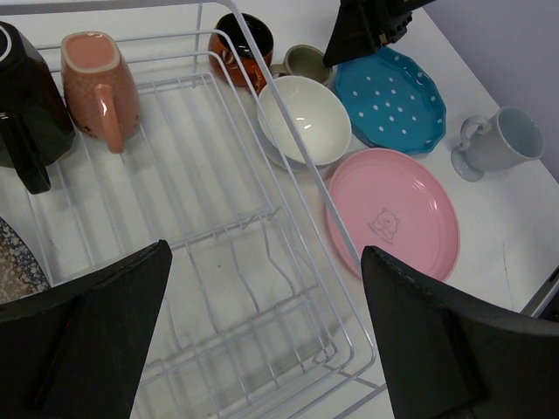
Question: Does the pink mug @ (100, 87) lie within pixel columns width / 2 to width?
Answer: No

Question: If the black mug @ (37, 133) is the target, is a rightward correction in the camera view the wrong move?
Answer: Yes

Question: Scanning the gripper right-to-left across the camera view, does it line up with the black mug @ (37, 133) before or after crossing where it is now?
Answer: After

